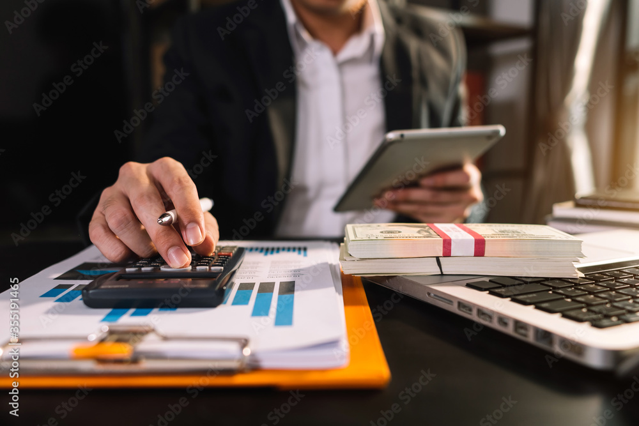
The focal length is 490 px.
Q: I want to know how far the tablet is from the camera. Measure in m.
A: approximately 0.515 metres
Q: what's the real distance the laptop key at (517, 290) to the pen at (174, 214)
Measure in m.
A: approximately 0.233 metres
